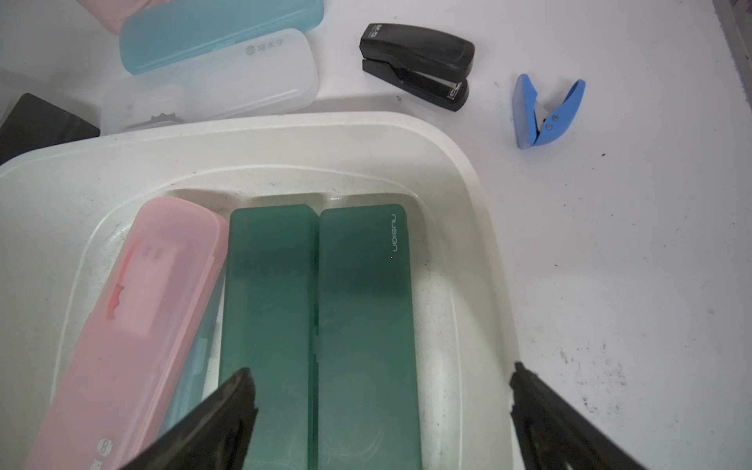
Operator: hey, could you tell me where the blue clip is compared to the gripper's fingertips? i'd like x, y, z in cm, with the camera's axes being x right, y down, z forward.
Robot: [13.6, -13.3, 12.3]
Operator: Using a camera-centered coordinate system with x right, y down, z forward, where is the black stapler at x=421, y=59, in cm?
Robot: [3.7, -13.6, 22.0]
